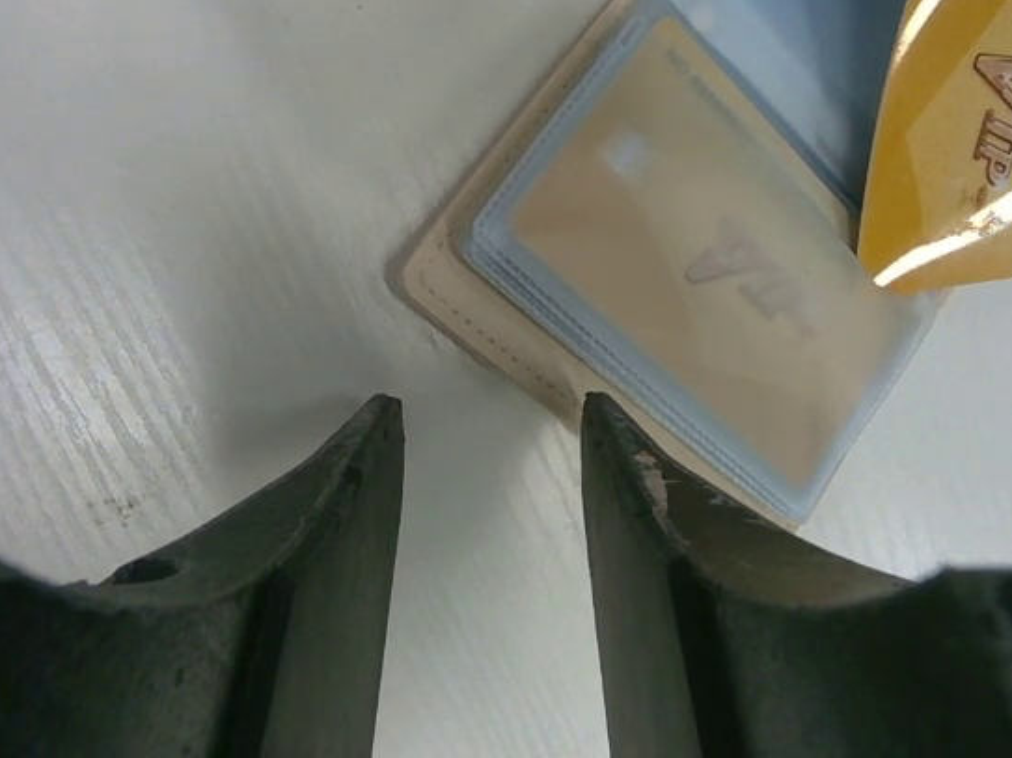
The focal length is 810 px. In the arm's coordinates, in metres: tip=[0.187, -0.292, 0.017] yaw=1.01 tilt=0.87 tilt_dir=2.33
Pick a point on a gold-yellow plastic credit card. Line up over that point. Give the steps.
Gold-yellow plastic credit card: pixel (1007, 97)
Where the gripper would land: (479, 407)
Gap right in the image ~ 0.098 m
Gap up in the image ~ 0.059 m
Image right, in the arm's axes = (cos(yaw), sin(yaw)) = (cos(1.01), sin(1.01)) = (0.532, 0.847)
Image up, in the arm's axes = (-sin(yaw), cos(yaw)) = (-0.847, 0.532)
Move = gap right * image right + gap up * image up = 0.098 * (0.532, 0.847) + 0.059 * (-0.847, 0.532) = (0.002, 0.114) m
Target = tip + move = (0.187, -0.292) + (0.002, 0.114) = (0.189, -0.178) m
Distance to move = sqrt(0.002**2 + 0.114**2) = 0.114 m
Lined up to begin with (within 0.02 m)? 0.114 >= 0.02, so no
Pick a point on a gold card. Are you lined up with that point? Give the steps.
Gold card: pixel (677, 213)
Where the gripper would land: (479, 407)
Gap right in the image ~ 0.037 m
Gap up in the image ~ 0.037 m
Image right, in the arm's axes = (cos(yaw), sin(yaw)) = (cos(1.01), sin(1.01)) = (0.532, 0.847)
Image up, in the arm's axes = (-sin(yaw), cos(yaw)) = (-0.847, 0.532)
Move = gap right * image right + gap up * image up = 0.037 * (0.532, 0.847) + 0.037 * (-0.847, 0.532) = (-0.012, 0.051) m
Target = tip + move = (0.187, -0.292) + (-0.012, 0.051) = (0.175, -0.241) m
Distance to move = sqrt((-0.012)**2 + 0.051**2) = 0.052 m
Lined up (within 0.02 m)? 0.052 >= 0.02, so no
